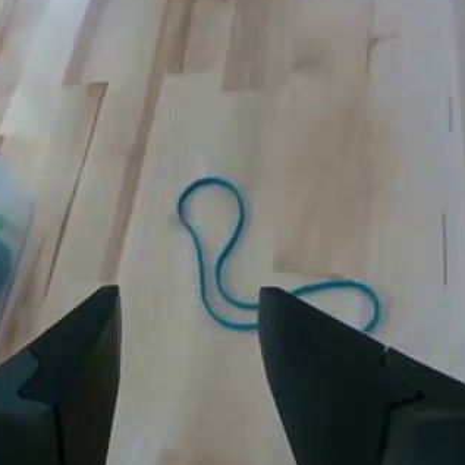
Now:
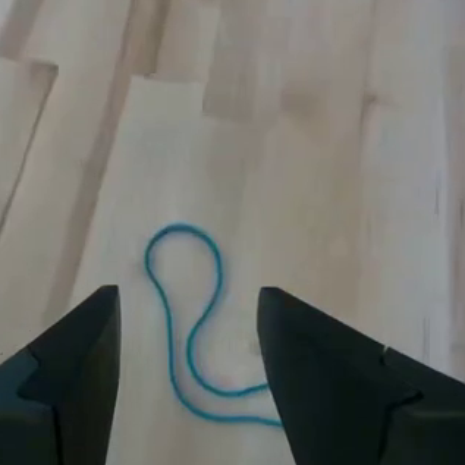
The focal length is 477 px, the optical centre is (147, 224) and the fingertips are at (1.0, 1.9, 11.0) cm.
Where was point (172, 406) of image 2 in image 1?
[202, 320]
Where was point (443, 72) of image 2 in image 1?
out of view
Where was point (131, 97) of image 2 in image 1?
[163, 92]
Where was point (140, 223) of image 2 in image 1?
[174, 184]
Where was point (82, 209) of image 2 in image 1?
[129, 183]
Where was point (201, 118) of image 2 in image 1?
[221, 94]
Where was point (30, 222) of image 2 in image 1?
[90, 200]
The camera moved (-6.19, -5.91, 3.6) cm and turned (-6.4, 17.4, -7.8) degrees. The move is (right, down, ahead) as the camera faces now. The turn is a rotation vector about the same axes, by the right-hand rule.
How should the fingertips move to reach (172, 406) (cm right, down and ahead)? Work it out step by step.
Same point in image 1: (202, 320)
Lens distortion: small
Corrected for the turn = (202, 320) rotated by (6.4, -17.4, 7.8) degrees = (46, 263)
Parallax in y = 263 - 406 = -143 px
Pixels from centre = 263 - 224 = 39 px
Depth = (focal length * move down - pixels from centre * move ahead) / parallax = (477 * (-5.91) - 39 * 3.6) / (-143) = (-2819.07 - 140.4) / (-143) = -2959.47 / (-143) = 20.7 cm
Right of the camera = (x - centre x) * depth / focal length = (172 - 147) * 20.7 / 477 = 1.1 cm
Down from the camera = (y - centre y) * depth / focal length = (406 - 224) * 20.7 / 477 = 7.9 cm
From the fingertips = (right, down, depth) - fingertips = (1.1, 7.9, 20.7) - (1.0, 1.9, 11.0) = (0.1, 6.0, 9.7) cm
Between the fingers? no
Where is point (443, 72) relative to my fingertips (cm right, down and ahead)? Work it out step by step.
Same point in image 1: out of view, so can't triangulate
Depth by eye ≈ 27.3 cm
Right of the camera ≈ 17.2 cm
Down from the camera ≈ -8.8 cm
From the fingertips = (right, down, depth) - fingertips = (17.2, -8.8, 27.3) - (1.0, 1.9, 11.0) = (16.2, -10.7, 16.3) cm
Between the fingers? no
